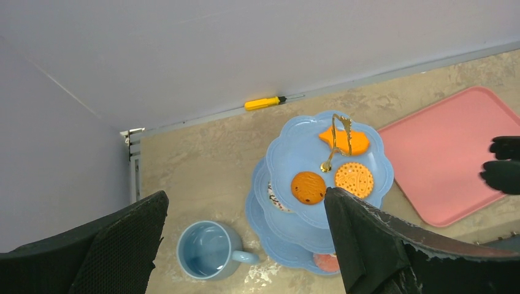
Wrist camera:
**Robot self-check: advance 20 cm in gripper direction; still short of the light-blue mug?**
No.

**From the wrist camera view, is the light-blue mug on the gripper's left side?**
Yes.

